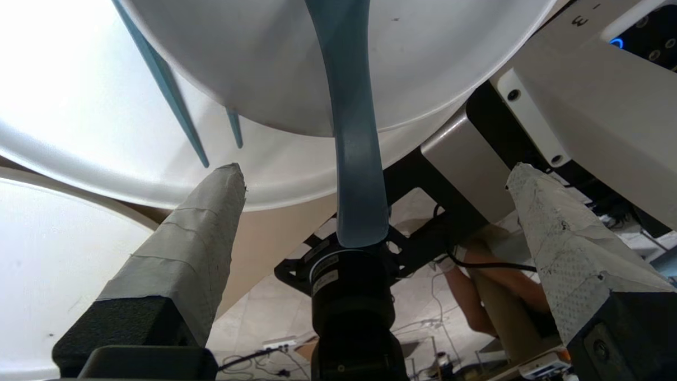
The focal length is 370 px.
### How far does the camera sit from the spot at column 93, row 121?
15.6 cm

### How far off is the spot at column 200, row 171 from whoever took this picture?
18.5 cm

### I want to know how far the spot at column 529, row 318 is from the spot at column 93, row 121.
168.5 cm

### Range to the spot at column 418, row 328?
214.0 cm

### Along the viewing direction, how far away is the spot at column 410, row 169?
33.1 cm

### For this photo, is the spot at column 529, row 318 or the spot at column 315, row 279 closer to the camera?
the spot at column 315, row 279

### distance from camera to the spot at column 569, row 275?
9.7 cm

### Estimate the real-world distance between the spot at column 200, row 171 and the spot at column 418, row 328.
219.1 cm

